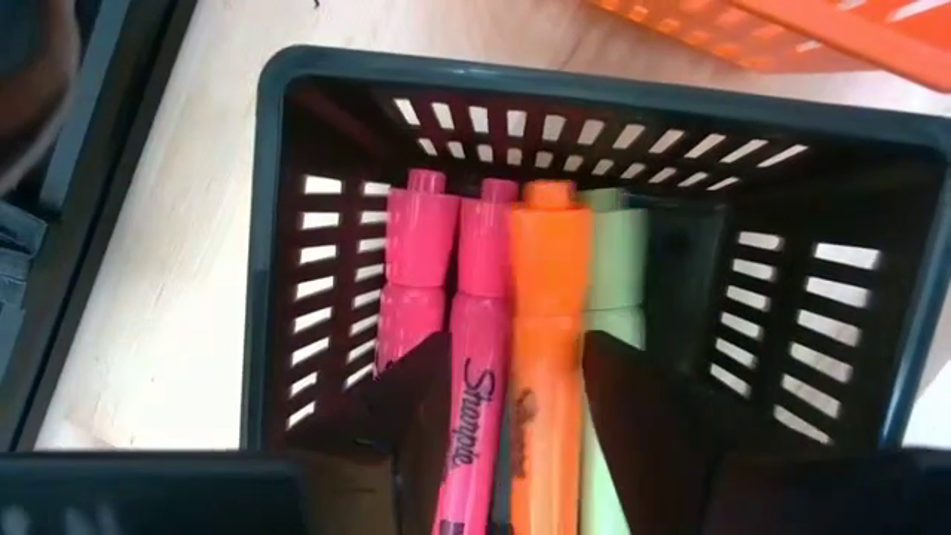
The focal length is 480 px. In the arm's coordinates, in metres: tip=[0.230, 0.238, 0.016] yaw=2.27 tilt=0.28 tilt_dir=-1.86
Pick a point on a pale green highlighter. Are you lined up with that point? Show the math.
Pale green highlighter: pixel (617, 268)
Spot straight below the gripper: (523, 356)
Offset right in the picture ≈ 0.020 m
Offset up in the picture ≈ 0.020 m
Picture right, in the arm's axes = (cos(yaw), sin(yaw)) = (cos(2.27), sin(2.27)) = (-0.644, 0.765)
Picture up, in the arm's axes = (-sin(yaw), cos(yaw)) = (-0.765, -0.644)
Move = offset right × picture right + offset up × picture up = 0.020 × (-0.644, 0.765) + 0.020 × (-0.765, -0.644) = (-0.028, 0.002) m
Target = tip + move = (0.230, 0.238) + (-0.028, 0.002) = (0.202, 0.240) m
Length of the move = √((-0.028)² + 0.002²) = 0.028 m
Lined up (within 0.02 m)? 0.028 ≥ 0.02, so no
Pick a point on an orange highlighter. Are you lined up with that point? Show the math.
Orange highlighter: pixel (546, 318)
Spot straight below the gripper: (523, 356)
Offset right in the picture ≈ 0.005 m
Offset up in the picture ≈ 0.010 m
Picture right, in the arm's axes = (cos(yaw), sin(yaw)) = (cos(2.27), sin(2.27)) = (-0.644, 0.765)
Picture up, in the arm's axes = (-sin(yaw), cos(yaw)) = (-0.765, -0.644)
Move = offset right × picture right + offset up × picture up = 0.005 × (-0.644, 0.765) + 0.010 × (-0.765, -0.644) = (-0.011, -0.003) m
Target = tip + move = (0.230, 0.238) + (-0.011, -0.003) = (0.219, 0.235) m
Length of the move = √((-0.011)² + (-0.003)²) = 0.011 m
Lined up (within 0.02 m)? 0.011 < 0.02, so yes
